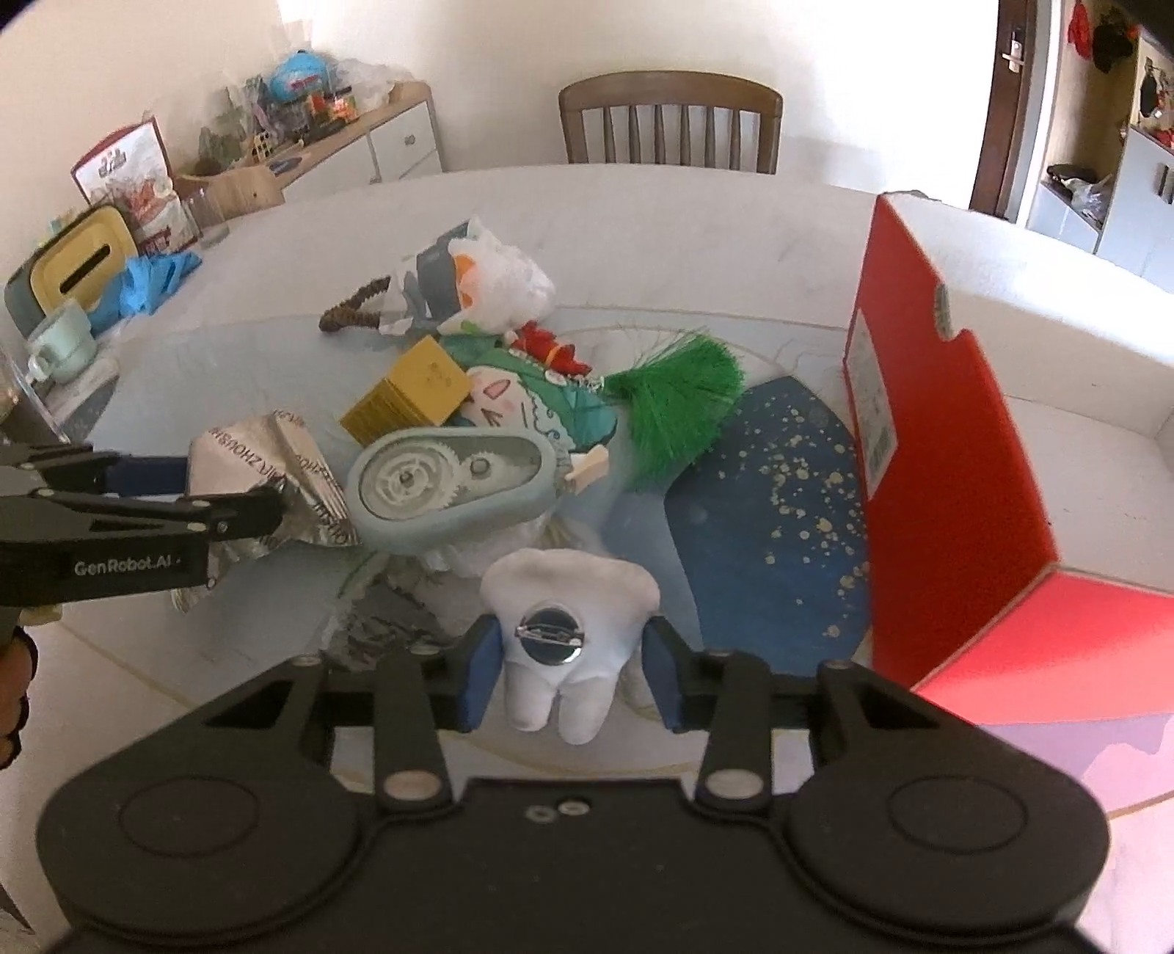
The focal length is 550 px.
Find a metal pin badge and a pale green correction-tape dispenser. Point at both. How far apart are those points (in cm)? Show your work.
Metal pin badge: pixel (569, 632), depth ≈ 13.2 cm
Pale green correction-tape dispenser: pixel (456, 478), depth ≈ 19.8 cm
Gap across the image ≈ 5.9 cm
Depth gap = 19.8 − 13.2 = 6.6 cm
Straight-line distance = √(gap across the image² + depth gap²) = √(5.9² + 6.6²) = 8.9 cm
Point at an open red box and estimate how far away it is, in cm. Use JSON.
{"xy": [954, 441], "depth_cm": 13.6}
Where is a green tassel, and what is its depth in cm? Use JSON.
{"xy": [679, 401], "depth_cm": 25.1}
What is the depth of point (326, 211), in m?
0.551
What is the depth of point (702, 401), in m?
0.247
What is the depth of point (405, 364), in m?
0.215
